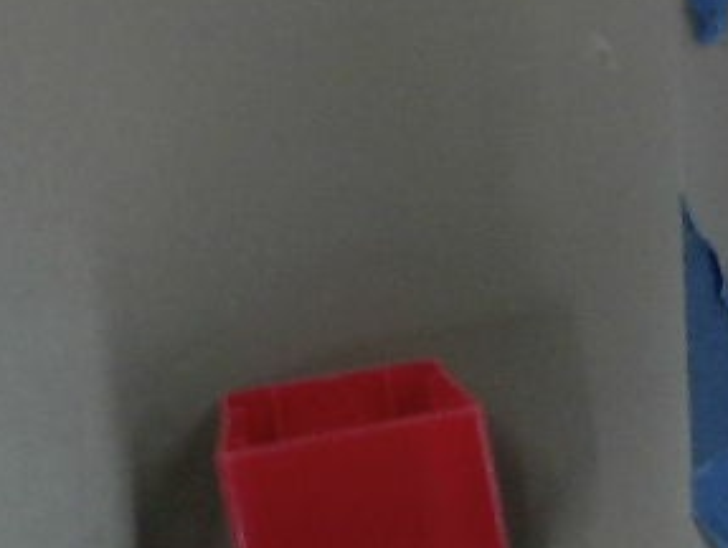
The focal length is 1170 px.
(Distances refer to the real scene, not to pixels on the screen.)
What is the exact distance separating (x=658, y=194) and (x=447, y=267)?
0.032m

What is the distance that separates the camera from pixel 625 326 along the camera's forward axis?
0.555 feet

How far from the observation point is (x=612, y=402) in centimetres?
17.0

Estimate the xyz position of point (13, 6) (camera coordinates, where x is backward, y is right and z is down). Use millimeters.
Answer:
(-155, -47, -36)

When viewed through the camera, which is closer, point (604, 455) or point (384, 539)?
point (384, 539)

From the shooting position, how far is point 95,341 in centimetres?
16.2

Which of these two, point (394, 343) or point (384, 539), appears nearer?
point (384, 539)

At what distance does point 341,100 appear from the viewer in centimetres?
16.1

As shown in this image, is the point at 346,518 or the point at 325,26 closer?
the point at 346,518

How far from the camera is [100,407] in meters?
0.163

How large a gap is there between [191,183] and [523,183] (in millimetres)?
46

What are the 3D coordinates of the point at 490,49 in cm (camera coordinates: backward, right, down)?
(-16.2, 1.8, -3.1)

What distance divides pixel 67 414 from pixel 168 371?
0.050 feet

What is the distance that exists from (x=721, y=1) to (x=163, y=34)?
77 millimetres

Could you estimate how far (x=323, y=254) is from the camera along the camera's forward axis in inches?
6.44

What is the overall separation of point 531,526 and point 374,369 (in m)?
0.033

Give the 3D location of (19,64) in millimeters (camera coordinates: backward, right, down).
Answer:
(-156, -46, -28)

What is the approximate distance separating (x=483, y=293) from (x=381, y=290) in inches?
0.57

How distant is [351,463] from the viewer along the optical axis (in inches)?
5.35

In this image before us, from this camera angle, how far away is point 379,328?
0.166 meters

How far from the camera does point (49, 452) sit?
16.3cm
